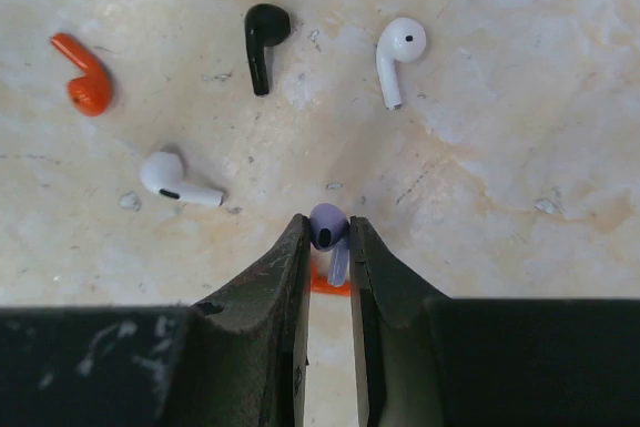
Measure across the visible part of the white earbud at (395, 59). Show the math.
Real span ~ 2.6 cm
Edge pixels: (383, 90), (411, 20)
Span in the image = sqrt((411 - 383)**2 + (90 - 20)**2) = 75 px
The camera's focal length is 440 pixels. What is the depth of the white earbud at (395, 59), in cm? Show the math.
Distance = focal length * real span / span in the image = 440 * 2.6 / 75 = 15.3 cm
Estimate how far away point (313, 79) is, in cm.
16.6
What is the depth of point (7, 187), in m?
0.179
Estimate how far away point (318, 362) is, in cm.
19.5
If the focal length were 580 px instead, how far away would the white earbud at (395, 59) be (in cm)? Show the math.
Distance = focal length * real span / span in the image = 580 * 2.6 / 75 = 20.1 cm
